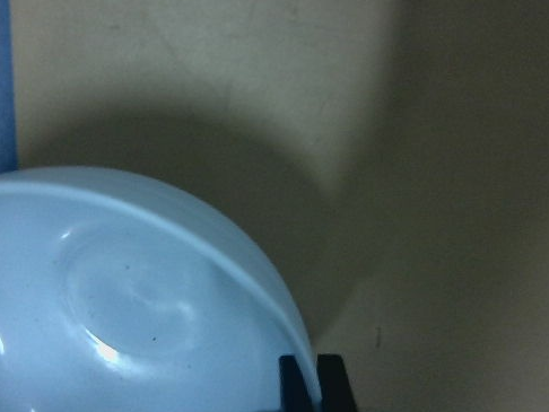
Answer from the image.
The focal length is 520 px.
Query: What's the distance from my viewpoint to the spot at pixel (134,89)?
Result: 168 millimeters
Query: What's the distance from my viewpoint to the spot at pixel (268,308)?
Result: 151 millimeters
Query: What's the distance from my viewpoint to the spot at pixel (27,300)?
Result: 185 millimeters
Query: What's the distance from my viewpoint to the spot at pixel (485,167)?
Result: 172 millimeters
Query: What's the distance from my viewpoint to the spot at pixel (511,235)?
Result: 181 millimeters
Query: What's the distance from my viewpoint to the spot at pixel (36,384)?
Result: 187 millimeters
